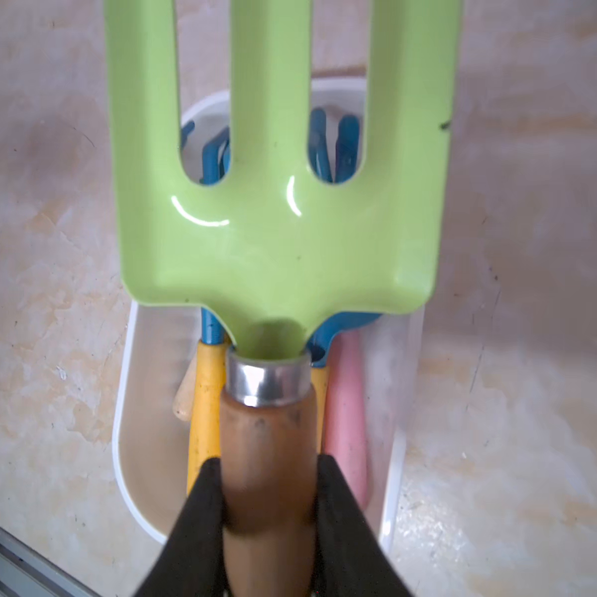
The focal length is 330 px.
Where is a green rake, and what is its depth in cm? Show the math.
Position in the image: (275, 233)
Edges: (114, 180), (446, 180)
Apparent span = 446 − 114 = 332 px
Real span ≈ 7.1 cm
Distance from the camera = focal length × real span ÷ apparent span = 330 × 7.1 ÷ 332 = 7.1 cm
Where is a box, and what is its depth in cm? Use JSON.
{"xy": [120, 454], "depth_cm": 20.4}
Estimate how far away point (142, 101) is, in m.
0.07
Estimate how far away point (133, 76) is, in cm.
7.0
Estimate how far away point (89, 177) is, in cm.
32.6
